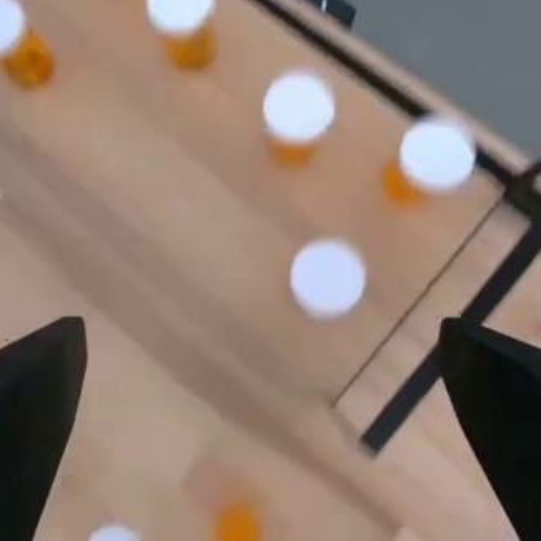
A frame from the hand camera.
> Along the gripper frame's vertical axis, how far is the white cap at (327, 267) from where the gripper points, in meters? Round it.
down by 0.07 meters
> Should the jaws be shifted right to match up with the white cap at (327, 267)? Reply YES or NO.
YES
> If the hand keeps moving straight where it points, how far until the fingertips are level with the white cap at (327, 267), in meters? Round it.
around 0.21 meters
